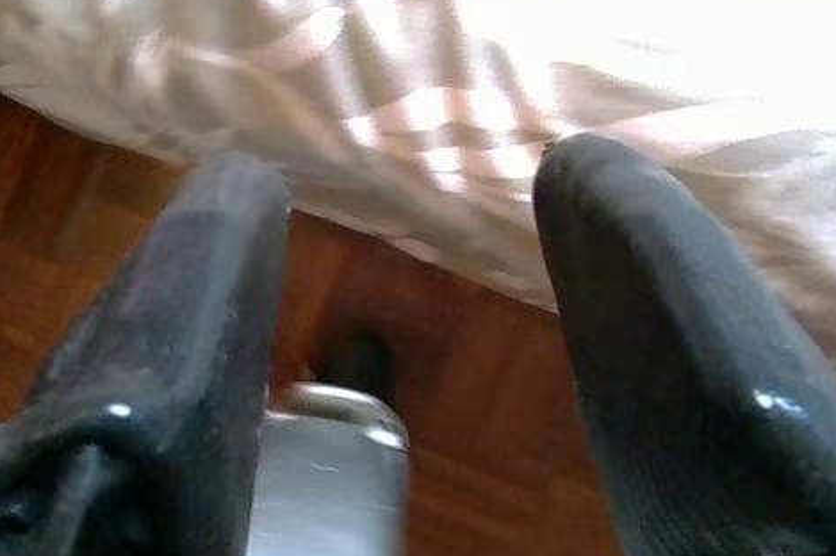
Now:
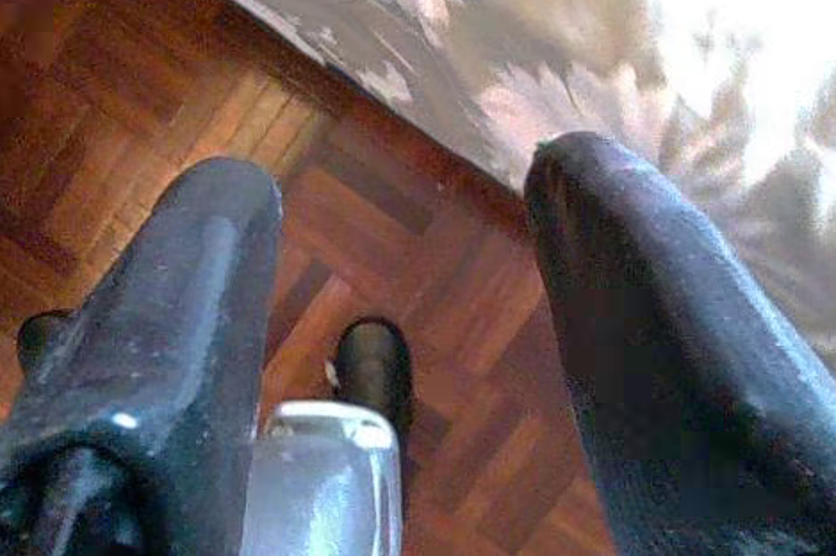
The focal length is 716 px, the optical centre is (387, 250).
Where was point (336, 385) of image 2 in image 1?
hidden
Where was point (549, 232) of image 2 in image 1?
on the gripper
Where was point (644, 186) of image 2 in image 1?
on the gripper
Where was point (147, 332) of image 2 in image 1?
on the gripper
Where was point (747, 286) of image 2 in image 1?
on the gripper
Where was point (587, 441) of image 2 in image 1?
on the gripper
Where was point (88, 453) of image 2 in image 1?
on the gripper
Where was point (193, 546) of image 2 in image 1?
on the gripper
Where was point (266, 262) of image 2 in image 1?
on the gripper
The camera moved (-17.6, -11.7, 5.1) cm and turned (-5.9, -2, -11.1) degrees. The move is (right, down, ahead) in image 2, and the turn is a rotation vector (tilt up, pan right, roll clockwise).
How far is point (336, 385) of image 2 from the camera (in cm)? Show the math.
Same point in image 1: hidden, so can't triangulate
Estimated depth ~ 66.2 cm
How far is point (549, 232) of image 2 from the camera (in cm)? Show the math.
Same point in image 1: it moves with the camera, so can't triangulate
Estimated depth ~ 9.7 cm
